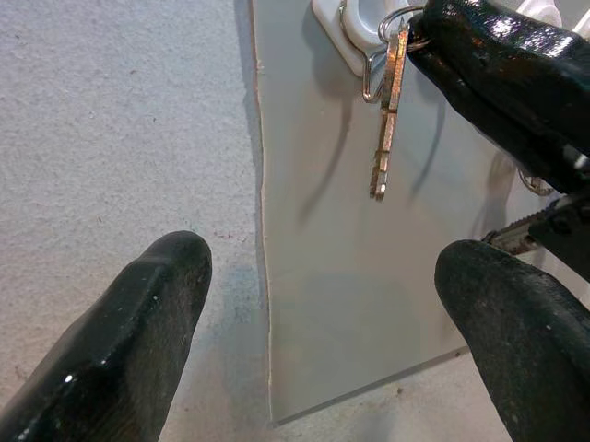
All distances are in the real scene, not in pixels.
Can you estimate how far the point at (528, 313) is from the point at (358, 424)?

approximately 18.6 centimeters

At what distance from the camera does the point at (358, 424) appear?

approximately 22.0 centimeters

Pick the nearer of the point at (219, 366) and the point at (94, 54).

the point at (94, 54)

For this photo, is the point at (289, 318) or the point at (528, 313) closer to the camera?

the point at (528, 313)

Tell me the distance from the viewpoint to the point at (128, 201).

approximately 13.9 centimeters

